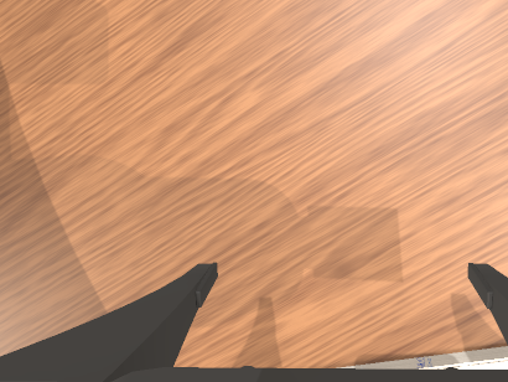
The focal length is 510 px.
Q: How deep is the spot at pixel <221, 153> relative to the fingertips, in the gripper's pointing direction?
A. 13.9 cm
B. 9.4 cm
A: B
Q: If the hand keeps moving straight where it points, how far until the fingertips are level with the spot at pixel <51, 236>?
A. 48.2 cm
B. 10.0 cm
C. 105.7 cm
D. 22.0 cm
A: B
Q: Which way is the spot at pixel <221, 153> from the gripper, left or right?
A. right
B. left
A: B
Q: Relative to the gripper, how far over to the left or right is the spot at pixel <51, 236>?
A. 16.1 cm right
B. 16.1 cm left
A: B
